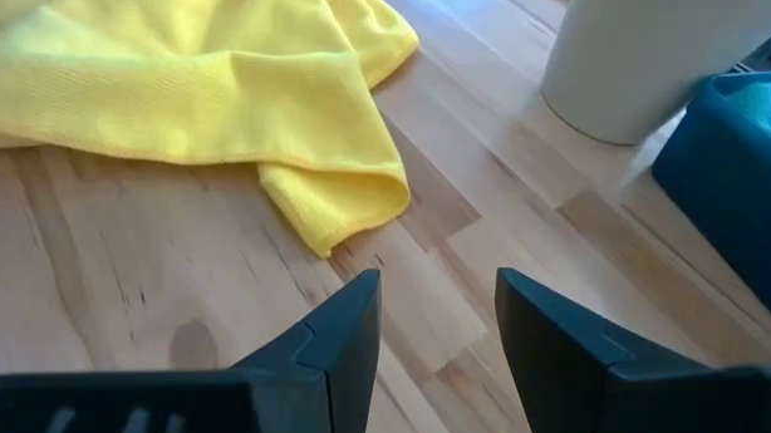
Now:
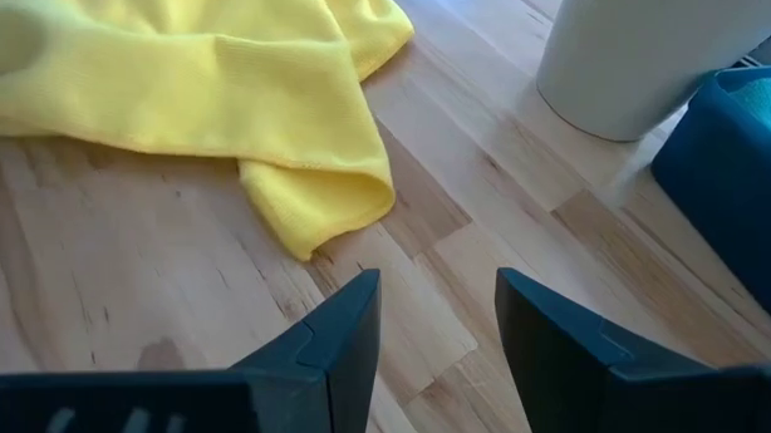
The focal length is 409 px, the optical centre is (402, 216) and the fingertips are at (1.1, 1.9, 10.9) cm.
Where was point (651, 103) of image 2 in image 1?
[651, 107]
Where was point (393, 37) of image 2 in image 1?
[400, 47]
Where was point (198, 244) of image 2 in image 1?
[225, 238]
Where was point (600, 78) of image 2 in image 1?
[602, 83]
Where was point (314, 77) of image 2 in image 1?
[326, 86]
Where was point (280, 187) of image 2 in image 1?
[300, 188]
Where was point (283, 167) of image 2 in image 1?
[303, 170]
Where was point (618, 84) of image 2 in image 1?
[619, 89]
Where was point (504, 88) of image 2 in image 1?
[509, 94]
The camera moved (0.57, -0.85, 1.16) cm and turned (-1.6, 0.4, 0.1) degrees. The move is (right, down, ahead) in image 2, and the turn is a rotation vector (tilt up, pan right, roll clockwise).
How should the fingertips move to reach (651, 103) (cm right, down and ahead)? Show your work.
Match in image 1: (651, 107)
Lens distortion: small
Corrected for the turn = (651, 107) rotated by (1.6, -0.4, -0.1) degrees = (649, 95)
Parallax in y = 95 - 103 = -8 px, too small to triangulate
Depth ~ 25.3 cm
Right of the camera ~ 15.6 cm
Down from the camera ~ -7.1 cm
Offset = (right, down, depth) - fingertips = (15.6, -7.1, 25.3) - (1.1, 1.9, 10.9) = (14.5, -9.0, 14.4) cm
Would the fingertips close on that exact spot? no
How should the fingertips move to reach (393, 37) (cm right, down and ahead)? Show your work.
Match in image 1: (400, 47)
Lens distortion: small
Corrected for the turn = (400, 47) rotated by (1.6, -0.4, -0.1) degrees = (397, 33)
Parallax in x = 397 - 393 = 4 px, too small to triangulate
Depth ~ 27.9 cm
Right of the camera ~ -0.6 cm
Down from the camera ~ -12.4 cm
Offset = (right, down, depth) - fingertips = (-0.6, -12.4, 27.9) - (1.1, 1.9, 10.9) = (-1.7, -14.3, 17.0) cm
Would the fingertips close on that exact spot? no
